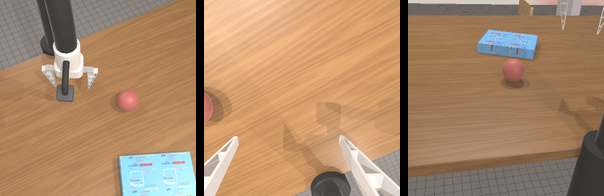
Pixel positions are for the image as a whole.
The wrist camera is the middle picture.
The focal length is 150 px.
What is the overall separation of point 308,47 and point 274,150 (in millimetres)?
218

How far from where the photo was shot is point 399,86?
0.30 meters

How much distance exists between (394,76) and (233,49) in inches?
11.44

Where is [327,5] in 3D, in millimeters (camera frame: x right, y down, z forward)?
(40, -145, 245)

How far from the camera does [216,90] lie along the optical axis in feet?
0.89

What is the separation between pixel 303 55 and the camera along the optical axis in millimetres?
267

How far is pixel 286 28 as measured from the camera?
250 mm

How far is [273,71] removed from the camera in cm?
27.0

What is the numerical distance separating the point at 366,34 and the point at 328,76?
93 mm

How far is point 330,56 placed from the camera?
0.890 ft

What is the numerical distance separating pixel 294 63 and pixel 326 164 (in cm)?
23.4

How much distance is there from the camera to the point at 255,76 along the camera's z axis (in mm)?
270

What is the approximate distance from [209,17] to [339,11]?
205 millimetres

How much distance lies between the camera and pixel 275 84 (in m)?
0.28

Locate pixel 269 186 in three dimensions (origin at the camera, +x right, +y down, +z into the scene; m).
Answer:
(-0.076, 0.205, 0.356)

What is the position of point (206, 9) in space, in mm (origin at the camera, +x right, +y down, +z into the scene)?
(-146, -136, 230)

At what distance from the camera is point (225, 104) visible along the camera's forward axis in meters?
0.28
